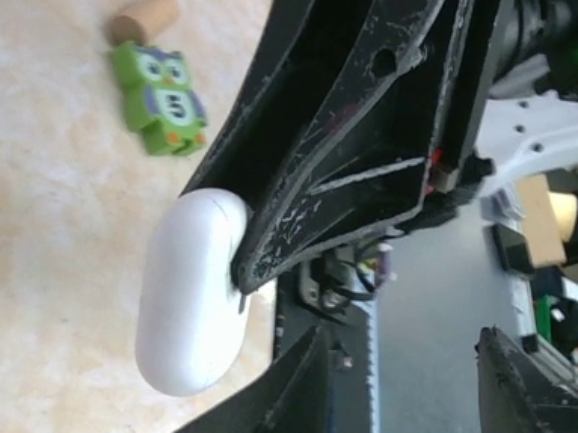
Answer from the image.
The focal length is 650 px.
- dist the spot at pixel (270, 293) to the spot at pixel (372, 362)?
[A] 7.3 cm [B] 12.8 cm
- B
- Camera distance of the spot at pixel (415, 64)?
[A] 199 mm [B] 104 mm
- A
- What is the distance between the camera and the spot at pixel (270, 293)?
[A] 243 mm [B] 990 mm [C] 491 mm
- C
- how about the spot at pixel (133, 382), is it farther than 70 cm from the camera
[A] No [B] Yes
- A
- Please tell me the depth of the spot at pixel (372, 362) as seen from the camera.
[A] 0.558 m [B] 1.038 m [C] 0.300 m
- A
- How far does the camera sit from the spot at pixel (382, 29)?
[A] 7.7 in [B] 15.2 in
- A
